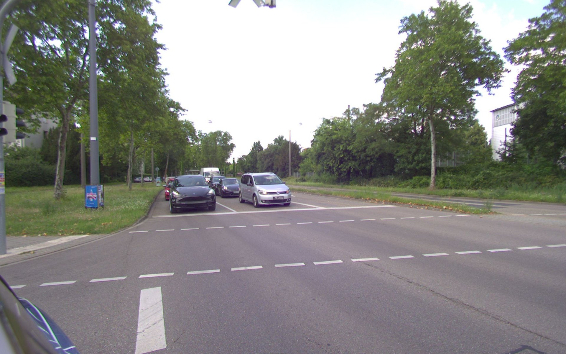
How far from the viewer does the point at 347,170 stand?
3629 centimetres

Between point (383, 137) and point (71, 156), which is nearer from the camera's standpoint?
point (383, 137)

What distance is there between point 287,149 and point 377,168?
35.6 m

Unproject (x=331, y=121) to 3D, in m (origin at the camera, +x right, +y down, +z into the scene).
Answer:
(6.73, -6.62, 37.19)

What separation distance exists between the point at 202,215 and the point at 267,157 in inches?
2684

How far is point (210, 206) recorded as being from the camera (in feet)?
41.5

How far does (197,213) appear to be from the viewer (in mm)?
12486

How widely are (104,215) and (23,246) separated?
4.13 metres

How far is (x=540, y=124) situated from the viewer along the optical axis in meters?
24.7

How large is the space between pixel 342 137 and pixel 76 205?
2817 cm

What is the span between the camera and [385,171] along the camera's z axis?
34.2 metres

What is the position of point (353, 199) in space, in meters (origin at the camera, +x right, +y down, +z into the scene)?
(4.20, 1.30, 16.60)

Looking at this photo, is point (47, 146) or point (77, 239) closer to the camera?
point (77, 239)

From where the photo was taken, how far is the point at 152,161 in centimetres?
5834

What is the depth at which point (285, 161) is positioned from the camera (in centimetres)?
6706

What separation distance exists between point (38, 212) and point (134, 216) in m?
4.82

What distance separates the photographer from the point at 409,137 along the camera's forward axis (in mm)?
29070

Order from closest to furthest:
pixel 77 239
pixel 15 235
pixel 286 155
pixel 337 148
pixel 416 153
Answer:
pixel 77 239 < pixel 15 235 < pixel 416 153 < pixel 337 148 < pixel 286 155

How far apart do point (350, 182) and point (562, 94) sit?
20976 mm

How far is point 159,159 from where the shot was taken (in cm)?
6604

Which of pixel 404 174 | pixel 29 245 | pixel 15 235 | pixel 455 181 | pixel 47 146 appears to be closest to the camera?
pixel 29 245

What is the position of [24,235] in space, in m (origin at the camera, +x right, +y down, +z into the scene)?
(-7.08, 1.62, 8.20)

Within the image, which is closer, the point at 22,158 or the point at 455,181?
the point at 455,181
